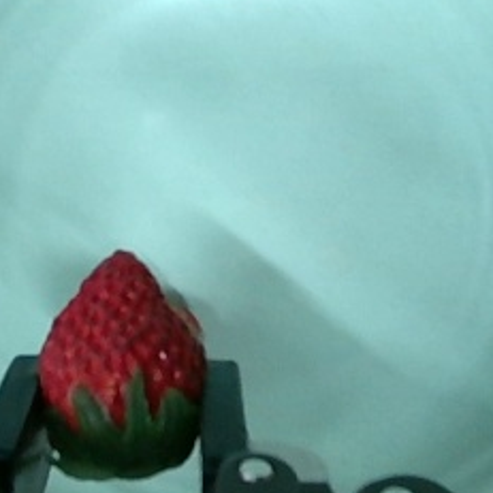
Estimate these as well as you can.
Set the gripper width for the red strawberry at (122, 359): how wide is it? About 0.030 m.
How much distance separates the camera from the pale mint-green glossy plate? About 0.195 m.
